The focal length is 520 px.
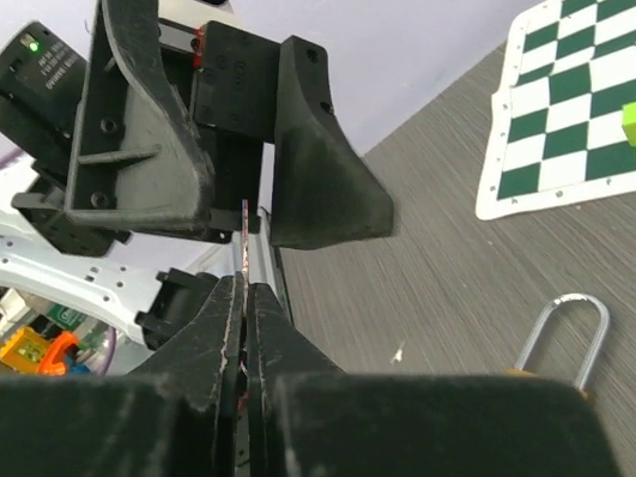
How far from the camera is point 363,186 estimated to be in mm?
188

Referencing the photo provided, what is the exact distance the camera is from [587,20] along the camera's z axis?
22.61 inches

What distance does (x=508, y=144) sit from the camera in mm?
536

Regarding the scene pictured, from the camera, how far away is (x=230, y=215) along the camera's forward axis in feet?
0.79

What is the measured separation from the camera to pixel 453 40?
2.375 feet

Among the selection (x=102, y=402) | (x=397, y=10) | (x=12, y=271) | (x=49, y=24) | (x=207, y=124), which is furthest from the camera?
(x=397, y=10)

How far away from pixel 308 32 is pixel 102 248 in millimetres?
461

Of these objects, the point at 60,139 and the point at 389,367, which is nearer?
the point at 60,139

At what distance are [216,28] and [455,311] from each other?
318 mm

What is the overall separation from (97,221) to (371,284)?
1.276 ft

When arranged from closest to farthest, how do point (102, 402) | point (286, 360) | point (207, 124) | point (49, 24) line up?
point (102, 402), point (286, 360), point (207, 124), point (49, 24)

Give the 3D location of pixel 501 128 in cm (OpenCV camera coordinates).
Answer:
(18.6, -11.3, 55.6)

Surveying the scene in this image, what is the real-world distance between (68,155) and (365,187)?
183 millimetres

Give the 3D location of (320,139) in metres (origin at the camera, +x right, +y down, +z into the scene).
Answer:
(0.000, -0.040, 0.211)

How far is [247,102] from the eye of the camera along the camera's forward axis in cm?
23.5

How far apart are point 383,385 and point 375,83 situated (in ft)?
2.43

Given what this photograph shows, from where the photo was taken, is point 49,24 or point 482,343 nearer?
point 482,343

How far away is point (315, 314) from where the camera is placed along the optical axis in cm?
56.8

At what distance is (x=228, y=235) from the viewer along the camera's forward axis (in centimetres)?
24.3

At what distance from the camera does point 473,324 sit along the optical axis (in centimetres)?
43.6

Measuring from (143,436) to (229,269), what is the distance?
732 millimetres

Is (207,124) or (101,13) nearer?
(101,13)

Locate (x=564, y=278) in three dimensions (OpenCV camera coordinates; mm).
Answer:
(181, 30, 408)
